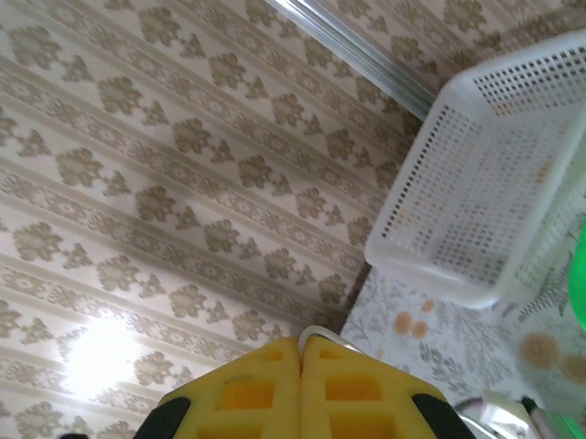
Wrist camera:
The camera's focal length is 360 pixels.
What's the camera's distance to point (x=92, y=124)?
The camera is separated from point (x=92, y=124) by 0.601 m.
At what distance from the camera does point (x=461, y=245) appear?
The camera sees point (x=461, y=245) at a depth of 0.546 m.
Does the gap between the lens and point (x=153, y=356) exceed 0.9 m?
no
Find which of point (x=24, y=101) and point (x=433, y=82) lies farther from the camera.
When point (x=24, y=101) and point (x=433, y=82) are compared by camera distance, the farther is point (x=433, y=82).
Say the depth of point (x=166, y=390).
Point (x=166, y=390) sits 0.682 m from the camera.
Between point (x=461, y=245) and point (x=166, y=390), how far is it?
Point (x=166, y=390) and point (x=461, y=245) sit about 0.596 m from each other.
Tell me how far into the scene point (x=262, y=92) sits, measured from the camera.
The camera is separated from point (x=262, y=92) by 0.694 m.
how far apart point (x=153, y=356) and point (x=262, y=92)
Point (x=262, y=92) lies at a distance from point (x=153, y=356) of about 0.544 m.
